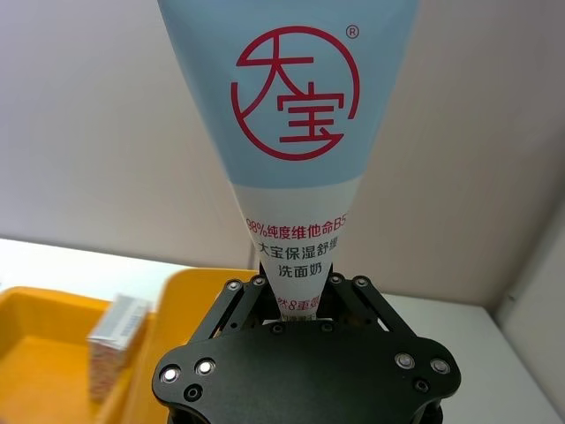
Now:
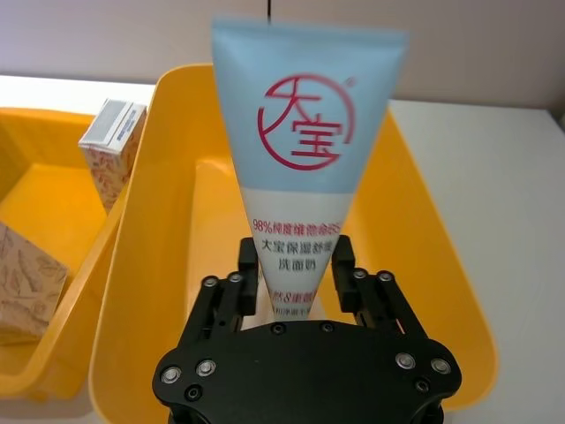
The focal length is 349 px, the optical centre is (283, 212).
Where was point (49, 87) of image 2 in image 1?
[57, 255]
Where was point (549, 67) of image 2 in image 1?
[478, 274]
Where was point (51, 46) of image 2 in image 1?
[70, 223]
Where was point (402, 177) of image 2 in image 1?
hidden
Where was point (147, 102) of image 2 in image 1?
[142, 277]
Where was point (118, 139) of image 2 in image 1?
[123, 334]
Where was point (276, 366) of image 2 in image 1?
on the gripper
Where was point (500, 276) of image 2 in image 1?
out of view
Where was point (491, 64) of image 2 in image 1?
[433, 268]
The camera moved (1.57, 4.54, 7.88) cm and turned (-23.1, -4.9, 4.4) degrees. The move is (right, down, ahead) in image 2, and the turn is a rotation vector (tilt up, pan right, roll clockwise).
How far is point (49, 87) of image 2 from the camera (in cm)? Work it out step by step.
Match in image 1: (57, 255)
Lens distortion: small
With the camera's turn undone = (57, 255) rotated by (23.1, 4.9, -4.4) degrees = (91, 129)
Disparity in x = 91 - 49 = 42 px
Pixels from centre = 91 - 283 = -192 px
Depth = (focal length · move right - pixels from centre · move ahead) / disparity = (349 · 1.57 - (-192) · 7.88) / 42 = (547.93 - (-1512.96)) / 42 = 2060.89 / 42 = 49.1 cm
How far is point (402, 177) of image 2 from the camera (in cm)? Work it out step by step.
Match in image 1: hidden, so can't triangulate
Depth by eye ≈ 27.6 cm
